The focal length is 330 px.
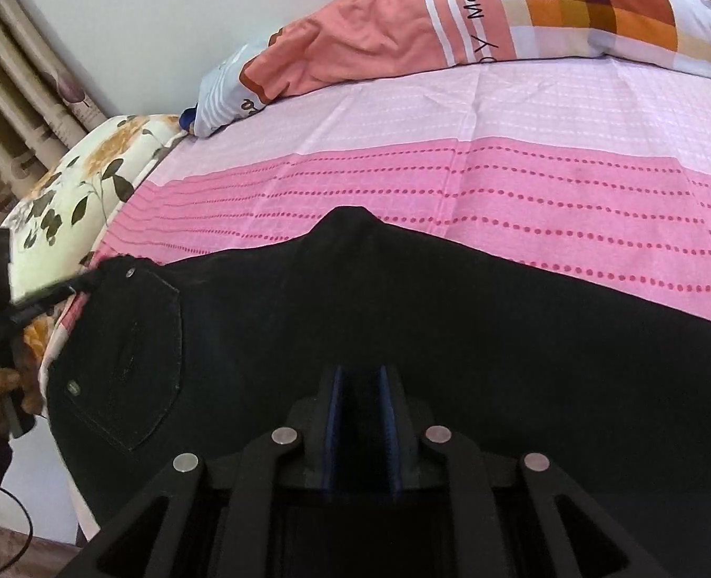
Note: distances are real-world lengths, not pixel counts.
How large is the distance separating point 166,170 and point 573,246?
0.594m

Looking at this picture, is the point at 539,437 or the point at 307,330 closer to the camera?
the point at 539,437

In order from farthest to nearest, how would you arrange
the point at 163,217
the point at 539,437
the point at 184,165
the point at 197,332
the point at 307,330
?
the point at 184,165, the point at 163,217, the point at 197,332, the point at 307,330, the point at 539,437

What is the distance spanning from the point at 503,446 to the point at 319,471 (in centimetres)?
6.6

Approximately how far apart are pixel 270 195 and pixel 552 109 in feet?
0.784

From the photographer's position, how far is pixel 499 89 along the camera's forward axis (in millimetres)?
222

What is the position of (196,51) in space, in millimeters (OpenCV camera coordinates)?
(-343, -509, 495)

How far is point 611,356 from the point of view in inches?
3.59

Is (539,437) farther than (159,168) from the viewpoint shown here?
No

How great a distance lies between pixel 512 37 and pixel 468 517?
0.360 meters

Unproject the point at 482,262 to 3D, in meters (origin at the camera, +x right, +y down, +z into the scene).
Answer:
(0.055, -0.012, 0.134)

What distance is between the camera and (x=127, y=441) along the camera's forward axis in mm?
146

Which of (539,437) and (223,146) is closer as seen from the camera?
(539,437)

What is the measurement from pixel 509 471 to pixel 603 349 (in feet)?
0.215

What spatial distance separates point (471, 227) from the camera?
0.526 ft

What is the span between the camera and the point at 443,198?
0.587 ft

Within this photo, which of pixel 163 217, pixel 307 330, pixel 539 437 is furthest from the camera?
pixel 163 217

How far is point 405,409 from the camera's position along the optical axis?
0.089 m

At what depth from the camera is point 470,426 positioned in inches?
4.03

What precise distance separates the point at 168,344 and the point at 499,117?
0.275 metres

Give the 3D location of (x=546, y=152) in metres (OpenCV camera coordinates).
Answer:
(0.120, -0.086, 0.166)

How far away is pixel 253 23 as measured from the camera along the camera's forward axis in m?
0.423

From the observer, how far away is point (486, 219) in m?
0.159
